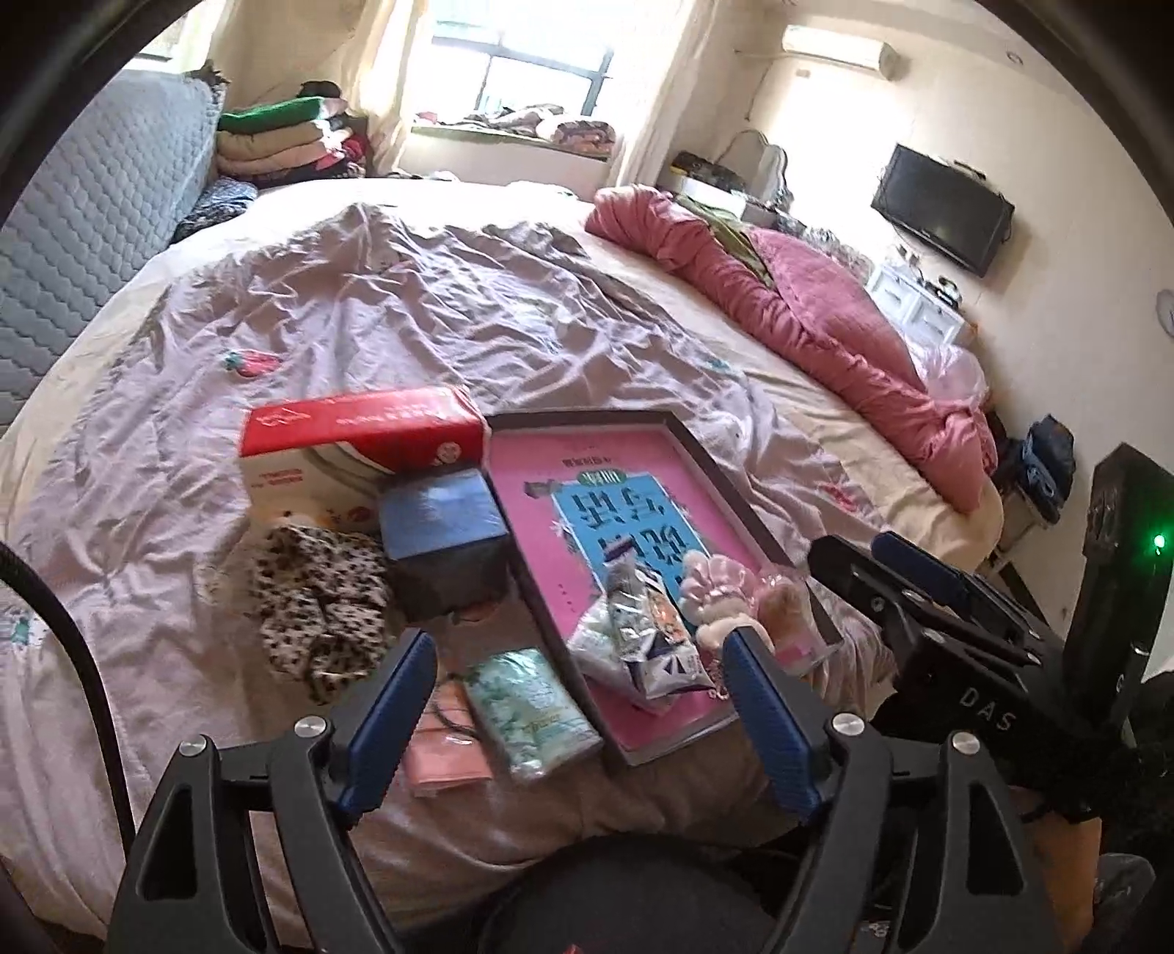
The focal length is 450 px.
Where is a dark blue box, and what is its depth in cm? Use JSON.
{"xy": [441, 544], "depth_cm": 25.2}
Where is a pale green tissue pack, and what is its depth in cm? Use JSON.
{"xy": [533, 709], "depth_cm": 22.9}
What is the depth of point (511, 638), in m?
0.29
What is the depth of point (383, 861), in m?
0.17
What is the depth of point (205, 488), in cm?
27.3
